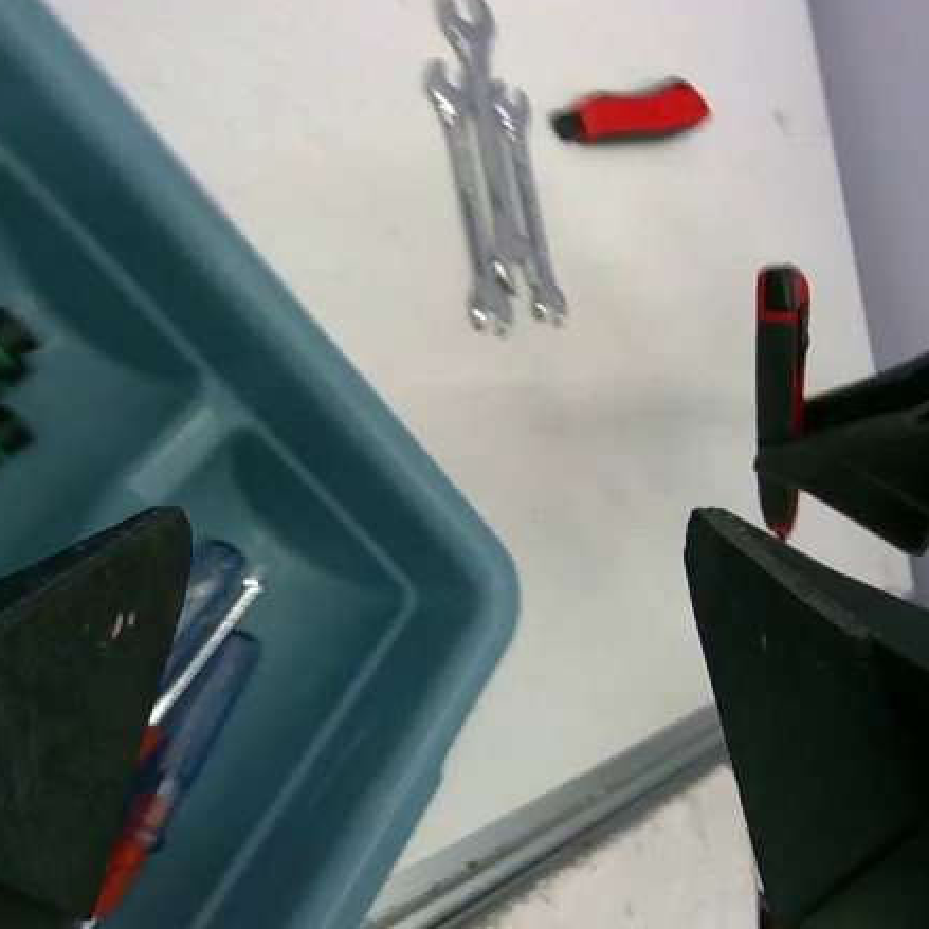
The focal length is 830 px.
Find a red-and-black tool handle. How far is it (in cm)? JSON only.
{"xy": [661, 113], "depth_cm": 57.0}
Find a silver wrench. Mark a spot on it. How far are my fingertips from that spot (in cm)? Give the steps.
Where the fingertips would meet: at (434, 523), depth ≈ 14.9 cm
Silver wrench: at (492, 310), depth ≈ 46.4 cm
Forward = object depth − fingertip depth = 46.4 − 14.9 = 31.5 cm
Right of the fingertips ≈ 2.0 cm
Down from the fingertips ≈ -8.5 cm
Straight-line distance = √(forward² + right² + down²) = √(31.5² + 2.0² + (-8.5)²) = 32.7 cm
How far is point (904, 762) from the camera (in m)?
0.08
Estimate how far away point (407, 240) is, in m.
0.43
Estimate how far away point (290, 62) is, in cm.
39.7
